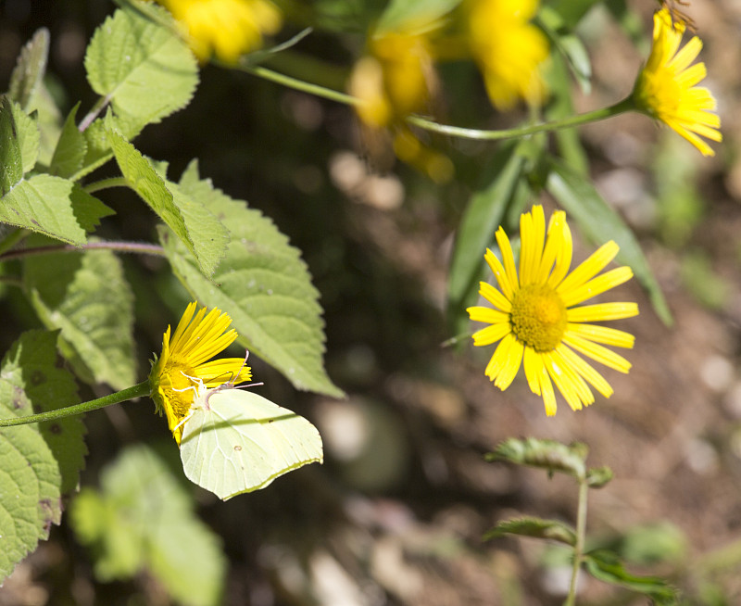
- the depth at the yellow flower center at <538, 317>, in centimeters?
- 21.3 cm.
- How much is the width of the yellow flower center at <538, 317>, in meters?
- 0.014 m.
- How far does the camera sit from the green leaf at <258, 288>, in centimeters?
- 21.1 cm.
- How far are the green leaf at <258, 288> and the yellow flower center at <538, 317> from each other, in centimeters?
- 5.9 cm.
